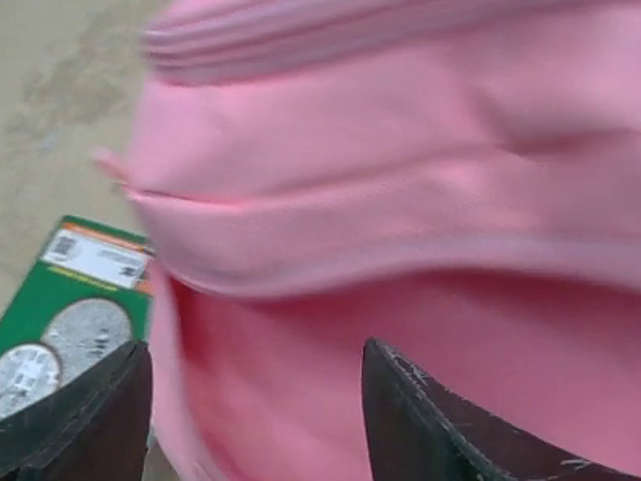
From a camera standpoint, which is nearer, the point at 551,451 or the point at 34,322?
the point at 551,451

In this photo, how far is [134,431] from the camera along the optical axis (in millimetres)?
123

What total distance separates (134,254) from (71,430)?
29.1 centimetres

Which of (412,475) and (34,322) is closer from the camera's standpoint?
(412,475)

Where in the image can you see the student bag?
(457, 91)

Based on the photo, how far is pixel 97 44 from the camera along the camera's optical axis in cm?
49.5

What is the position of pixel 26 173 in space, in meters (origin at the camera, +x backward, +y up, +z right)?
(-0.437, 0.048, -0.209)

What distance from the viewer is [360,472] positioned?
9.67 inches

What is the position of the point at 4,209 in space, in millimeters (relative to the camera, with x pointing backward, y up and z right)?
(-424, 22, -220)

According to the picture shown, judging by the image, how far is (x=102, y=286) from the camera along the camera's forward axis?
1.175 ft

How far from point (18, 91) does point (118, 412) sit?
1.459 feet

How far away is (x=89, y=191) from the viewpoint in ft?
1.39

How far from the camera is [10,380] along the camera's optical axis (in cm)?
33.5

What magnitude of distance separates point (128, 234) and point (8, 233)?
10.2 cm

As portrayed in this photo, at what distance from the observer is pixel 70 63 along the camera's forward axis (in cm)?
48.8

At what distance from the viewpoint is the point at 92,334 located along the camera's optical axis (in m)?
0.34
